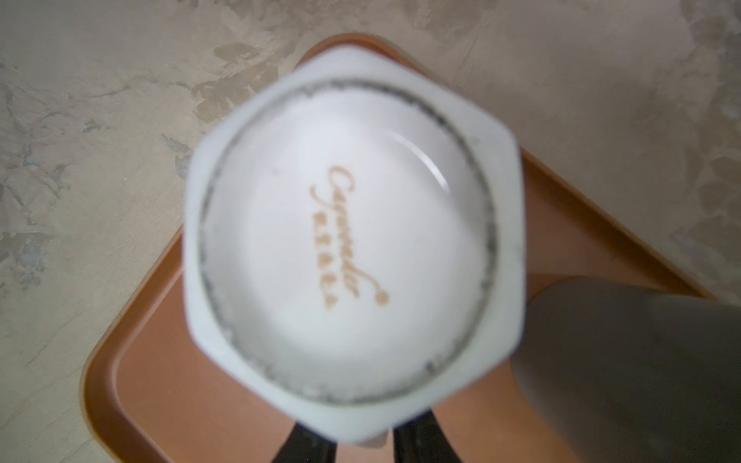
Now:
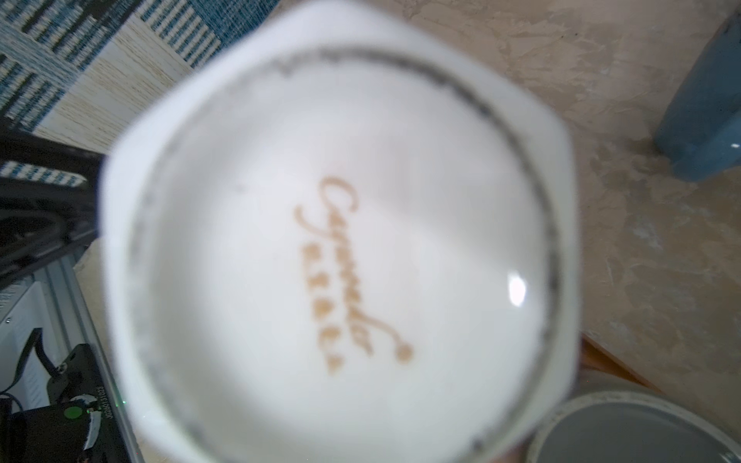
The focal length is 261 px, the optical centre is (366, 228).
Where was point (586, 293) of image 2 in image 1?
[651, 198]
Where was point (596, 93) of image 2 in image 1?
out of view
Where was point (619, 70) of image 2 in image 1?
out of view
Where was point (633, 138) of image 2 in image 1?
out of view
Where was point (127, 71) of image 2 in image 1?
out of view
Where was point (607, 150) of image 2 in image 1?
out of view
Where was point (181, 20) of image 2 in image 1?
out of view
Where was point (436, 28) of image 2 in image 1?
out of view
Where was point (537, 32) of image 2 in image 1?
out of view
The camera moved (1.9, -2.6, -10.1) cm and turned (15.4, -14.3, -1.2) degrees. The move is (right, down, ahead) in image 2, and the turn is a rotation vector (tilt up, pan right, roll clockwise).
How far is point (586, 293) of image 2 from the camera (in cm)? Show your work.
Match in image 1: (651, 198)
Lens distortion: small
Without the rotation = (651, 198) rotated by (-15.4, 14.3, 1.2) degrees = (857, 281)
Shift in x = 857 - 586 = 271 px
Pixels from centre = 857 - 366 = 491 px
Depth = (focal length * move right - pixels from centre * move ahead) / shift = (261 * 1.9 - 491 * (-10.1)) / 271 = (495.9 - (-4959.1)) / 271 = 5455 / 271 = 20.1 cm
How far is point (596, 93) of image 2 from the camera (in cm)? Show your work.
Match in image 1: out of view, so can't triangulate
Depth by eye ≈ 23.7 cm
